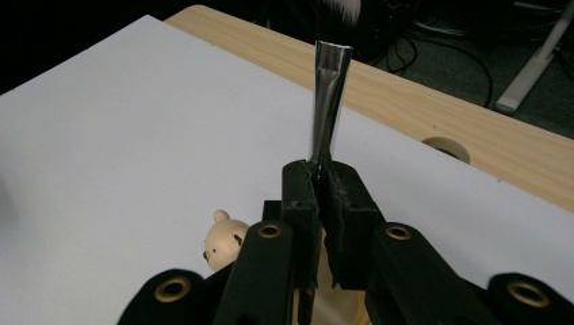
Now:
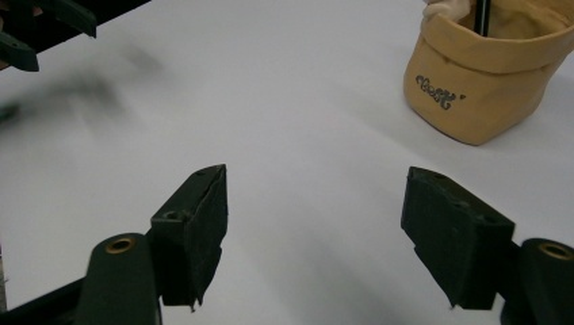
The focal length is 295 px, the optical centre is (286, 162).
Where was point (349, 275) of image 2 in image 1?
out of view
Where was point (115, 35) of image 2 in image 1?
out of view
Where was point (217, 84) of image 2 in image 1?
[75, 234]
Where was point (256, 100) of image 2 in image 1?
[108, 268]
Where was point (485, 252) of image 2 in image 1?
on the gripper
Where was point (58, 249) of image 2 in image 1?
out of view
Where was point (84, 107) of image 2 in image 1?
out of view
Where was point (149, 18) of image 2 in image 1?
[27, 107]
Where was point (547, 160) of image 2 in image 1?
out of view
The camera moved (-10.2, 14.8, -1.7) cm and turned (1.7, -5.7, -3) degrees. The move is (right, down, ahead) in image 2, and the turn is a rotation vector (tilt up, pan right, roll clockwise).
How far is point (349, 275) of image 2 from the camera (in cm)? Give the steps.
Match in image 1: out of view, so can't triangulate
Depth by eye ≈ 16.1 cm
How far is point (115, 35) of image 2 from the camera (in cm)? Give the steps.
Match in image 1: out of view, so can't triangulate
Depth by eye ≈ 45.4 cm
